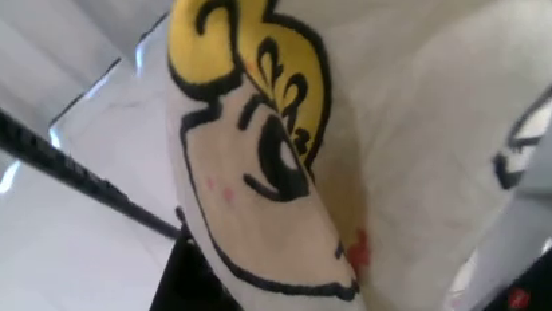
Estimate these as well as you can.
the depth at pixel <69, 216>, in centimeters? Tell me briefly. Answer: The camera is separated from pixel <69, 216> by 125.6 cm.
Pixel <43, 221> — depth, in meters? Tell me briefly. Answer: The range from the camera to pixel <43, 221> is 1.269 m.
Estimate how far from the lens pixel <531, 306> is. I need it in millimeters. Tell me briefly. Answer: In camera coordinates, pixel <531, 306> has a depth of 685 mm.
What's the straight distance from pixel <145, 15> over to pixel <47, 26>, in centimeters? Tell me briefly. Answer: The 3D distance between pixel <145, 15> and pixel <47, 26> comes to 33.5 cm.
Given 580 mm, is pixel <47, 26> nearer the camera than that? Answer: no
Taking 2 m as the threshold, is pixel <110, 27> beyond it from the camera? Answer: no
